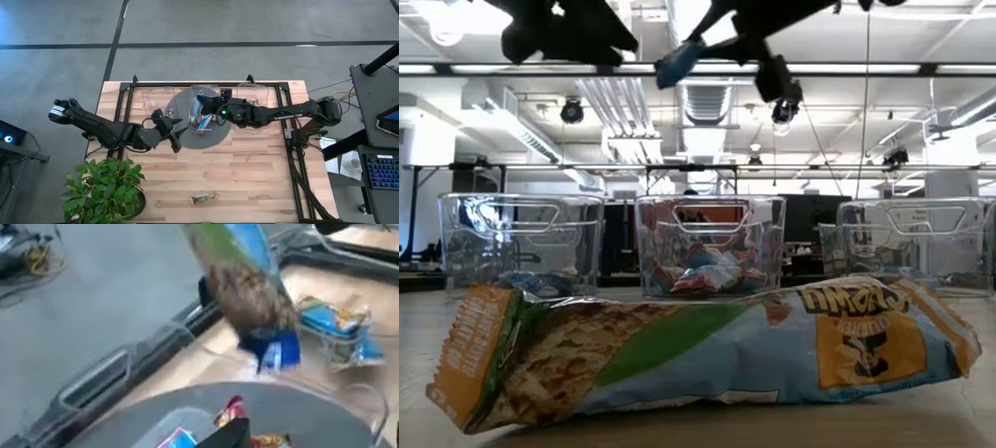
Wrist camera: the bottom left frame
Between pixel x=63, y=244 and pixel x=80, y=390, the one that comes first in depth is pixel x=80, y=390.
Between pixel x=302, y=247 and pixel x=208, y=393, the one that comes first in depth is pixel x=208, y=393.
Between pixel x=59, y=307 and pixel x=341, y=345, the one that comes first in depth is pixel x=341, y=345.
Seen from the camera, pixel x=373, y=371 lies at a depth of forty-seven centimetres.
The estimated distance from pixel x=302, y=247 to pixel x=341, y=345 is thirty-two centimetres.
